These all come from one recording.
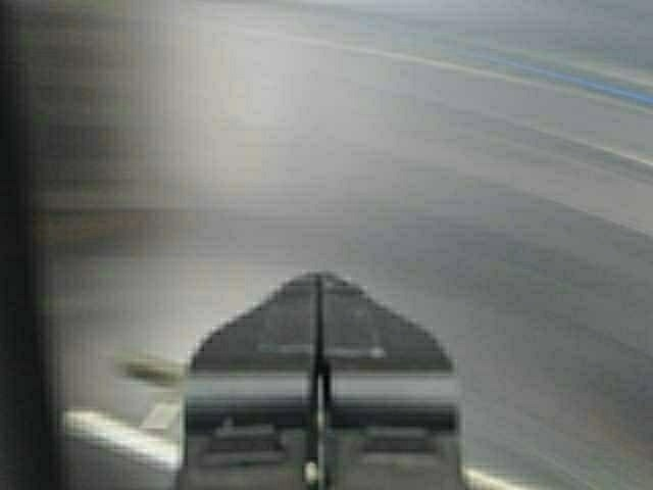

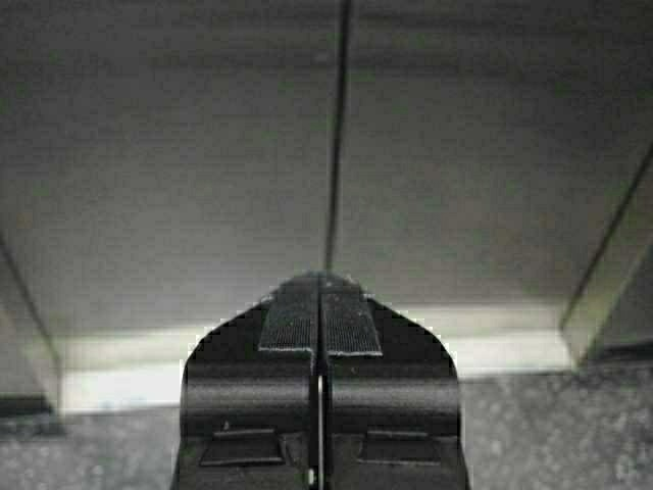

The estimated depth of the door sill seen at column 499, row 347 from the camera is 51 inches.
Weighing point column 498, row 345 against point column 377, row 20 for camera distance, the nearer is point column 377, row 20.
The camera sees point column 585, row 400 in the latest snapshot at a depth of 50 inches.
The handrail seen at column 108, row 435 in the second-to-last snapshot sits 19 inches from the camera.
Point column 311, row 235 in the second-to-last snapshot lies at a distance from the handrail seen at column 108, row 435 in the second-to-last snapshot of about 9 inches.
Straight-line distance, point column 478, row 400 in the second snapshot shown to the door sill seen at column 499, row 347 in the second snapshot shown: 5 inches.
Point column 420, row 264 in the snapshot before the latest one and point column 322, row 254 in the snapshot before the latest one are 2 inches apart.
